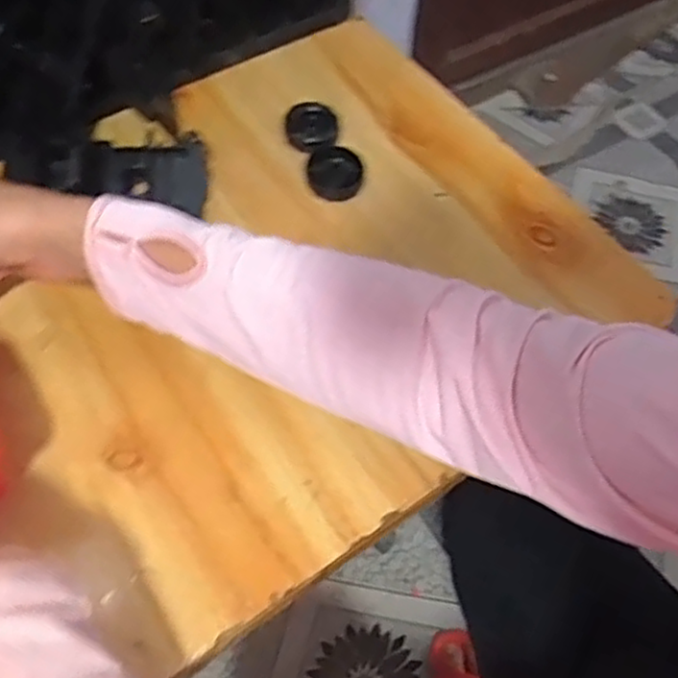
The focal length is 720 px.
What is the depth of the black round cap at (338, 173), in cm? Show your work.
Edge pixels: (305, 173), (364, 173)
True size ≈ 4.6 cm
Size in the image = 364 - 305 = 59 px
Distance from the camera = focal length · true size / size in the image = 720 · 4.6 / 59 = 56.1 cm
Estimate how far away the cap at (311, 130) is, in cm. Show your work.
Edge pixels: (283, 127), (339, 127)
True size ≈ 4.4 cm
Size in the image = 339 - 283 = 56 px
Distance from the camera = focal length · true size / size in the image = 720 · 4.4 / 56 = 56.6 cm
